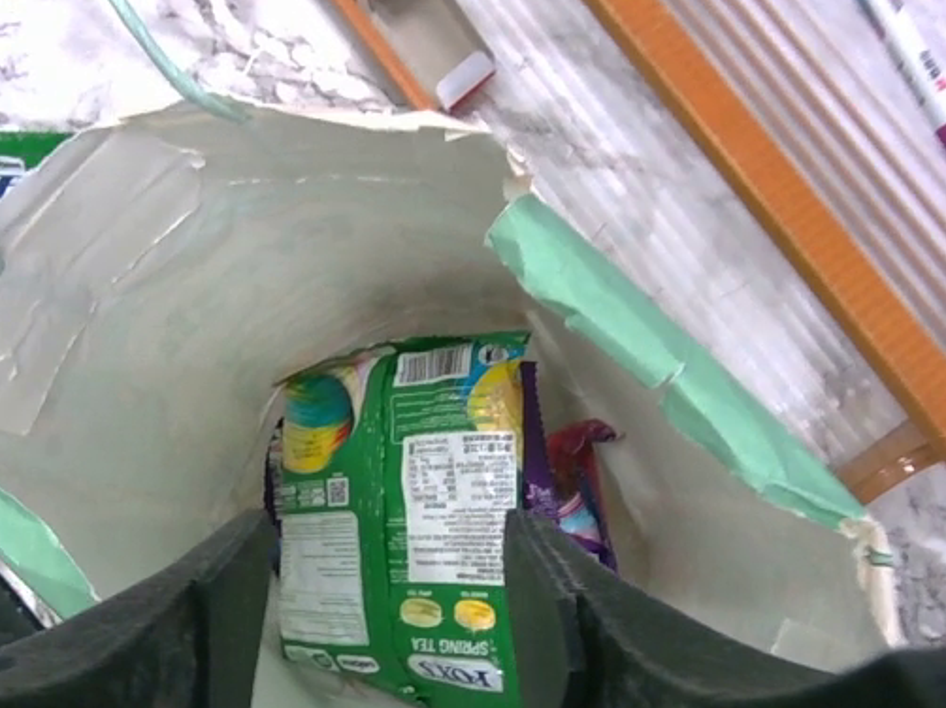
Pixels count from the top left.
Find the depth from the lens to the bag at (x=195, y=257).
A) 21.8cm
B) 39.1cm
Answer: A)
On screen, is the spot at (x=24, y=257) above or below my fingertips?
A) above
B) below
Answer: A)
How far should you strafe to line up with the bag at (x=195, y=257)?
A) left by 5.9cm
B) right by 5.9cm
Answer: A)
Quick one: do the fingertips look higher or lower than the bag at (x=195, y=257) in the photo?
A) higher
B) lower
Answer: B)
